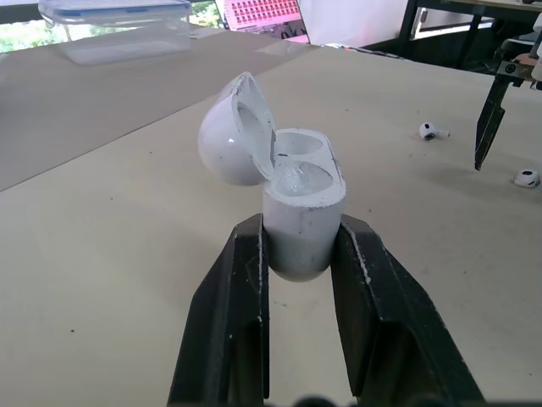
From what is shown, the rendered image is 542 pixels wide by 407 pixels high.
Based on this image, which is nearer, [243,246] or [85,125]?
[243,246]

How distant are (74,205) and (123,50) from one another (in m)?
0.365

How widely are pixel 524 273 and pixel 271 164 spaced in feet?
0.623

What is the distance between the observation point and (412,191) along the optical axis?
253 millimetres

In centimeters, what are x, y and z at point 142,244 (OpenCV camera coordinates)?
(-7.7, 2.3, 19.7)

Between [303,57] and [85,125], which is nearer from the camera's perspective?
[85,125]

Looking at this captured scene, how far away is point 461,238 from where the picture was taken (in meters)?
0.213

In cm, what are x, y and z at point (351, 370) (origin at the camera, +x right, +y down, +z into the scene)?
(1.7, 3.6, 7.2)

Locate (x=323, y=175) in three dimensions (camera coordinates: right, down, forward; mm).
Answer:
(13, -7, 85)

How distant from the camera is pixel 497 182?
26.7cm

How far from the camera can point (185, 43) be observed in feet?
1.813

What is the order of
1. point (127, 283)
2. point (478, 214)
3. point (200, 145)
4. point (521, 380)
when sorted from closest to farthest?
1. point (200, 145)
2. point (521, 380)
3. point (127, 283)
4. point (478, 214)

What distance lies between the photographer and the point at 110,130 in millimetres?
316

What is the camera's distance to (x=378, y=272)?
2.67 inches

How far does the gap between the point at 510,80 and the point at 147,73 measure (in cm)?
41.9

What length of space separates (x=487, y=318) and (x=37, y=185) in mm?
298

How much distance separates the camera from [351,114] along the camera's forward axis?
14.37 inches

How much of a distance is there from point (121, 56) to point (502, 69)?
0.485m

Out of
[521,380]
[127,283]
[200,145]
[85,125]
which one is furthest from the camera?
[85,125]

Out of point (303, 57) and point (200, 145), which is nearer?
point (200, 145)

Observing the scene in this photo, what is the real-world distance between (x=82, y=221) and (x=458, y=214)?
25.3cm

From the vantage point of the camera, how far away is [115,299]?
166 mm

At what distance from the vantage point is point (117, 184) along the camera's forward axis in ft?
0.807
